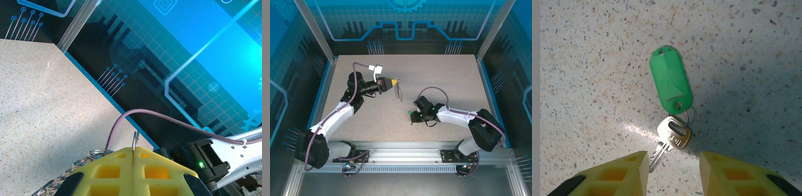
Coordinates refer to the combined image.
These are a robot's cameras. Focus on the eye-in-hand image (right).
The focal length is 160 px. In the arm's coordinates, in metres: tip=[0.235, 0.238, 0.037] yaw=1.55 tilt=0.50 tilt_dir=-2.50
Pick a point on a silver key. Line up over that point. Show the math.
Silver key: pixel (673, 134)
Spot straight below the gripper: (684, 144)
Offset right in the image: about -0.009 m
Offset up in the image: about 0.007 m
Image right, in the arm's axes = (cos(yaw), sin(yaw)) = (cos(1.55), sin(1.55)) = (0.021, 1.000)
Image up, in the arm's axes = (-sin(yaw), cos(yaw)) = (-1.000, 0.021)
Move = offset right * image right + offset up * image up = -0.009 * (0.021, 1.000) + 0.007 * (-1.000, 0.021) = (-0.007, -0.009) m
New position = tip + move = (0.235, 0.238) + (-0.007, -0.009) = (0.228, 0.229) m
Distance to move = sqrt((-0.007)^2 + (-0.009)^2) = 0.011 m
Already lined up (within 0.02 m)? 0.011 < 0.02, so yes
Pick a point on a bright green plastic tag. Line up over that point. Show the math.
Bright green plastic tag: pixel (670, 79)
Spot straight below the gripper: (684, 144)
Offset right in the image: about -0.010 m
Offset up in the image: about 0.048 m
Image right, in the arm's axes = (cos(yaw), sin(yaw)) = (cos(1.55), sin(1.55)) = (0.021, 1.000)
Image up, in the arm's axes = (-sin(yaw), cos(yaw)) = (-1.000, 0.021)
Move = offset right * image right + offset up * image up = -0.010 * (0.021, 1.000) + 0.048 * (-1.000, 0.021) = (-0.048, -0.009) m
New position = tip + move = (0.235, 0.238) + (-0.048, -0.009) = (0.187, 0.229) m
Distance to move = sqrt((-0.048)^2 + (-0.009)^2) = 0.049 m
Already lined up (within 0.02 m)? 0.049 >= 0.02, so no
